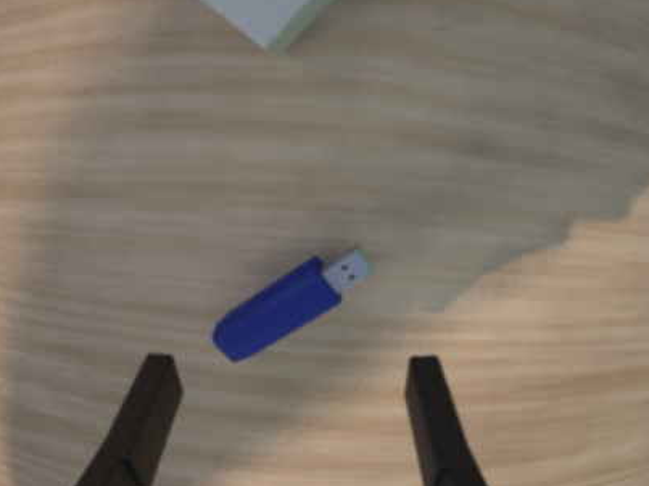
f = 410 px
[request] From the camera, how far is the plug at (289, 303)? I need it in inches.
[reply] Approx. 4.4 inches
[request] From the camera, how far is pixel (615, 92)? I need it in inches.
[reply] Approx. 3.9 inches
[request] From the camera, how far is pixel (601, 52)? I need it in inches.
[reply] Approx. 3.7 inches
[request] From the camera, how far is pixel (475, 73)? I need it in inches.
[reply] Approx. 3.9 inches
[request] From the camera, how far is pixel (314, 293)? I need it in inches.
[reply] Approx. 4.3 inches
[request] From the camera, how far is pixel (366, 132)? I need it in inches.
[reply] Approx. 4.2 inches
